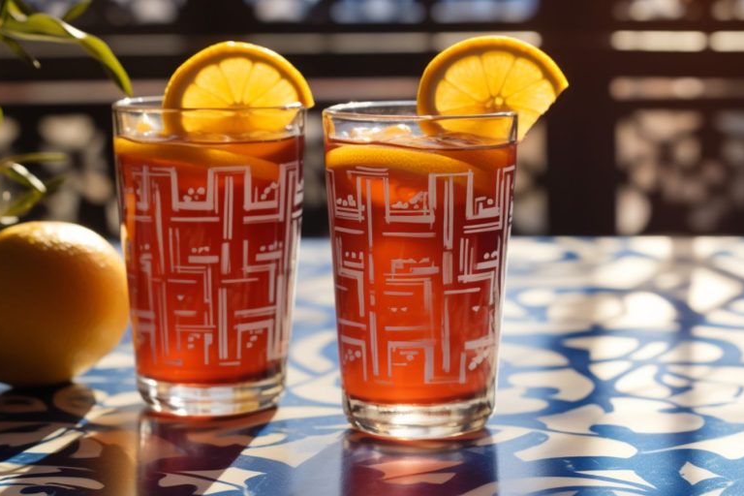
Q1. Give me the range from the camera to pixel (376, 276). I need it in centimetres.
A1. Approximately 72.0 cm

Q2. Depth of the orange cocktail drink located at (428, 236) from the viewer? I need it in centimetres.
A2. Approximately 71.4 cm

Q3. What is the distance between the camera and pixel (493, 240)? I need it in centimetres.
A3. Approximately 72.6 cm

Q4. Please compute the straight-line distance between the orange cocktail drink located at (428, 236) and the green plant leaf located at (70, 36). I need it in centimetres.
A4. Approximately 18.2 cm

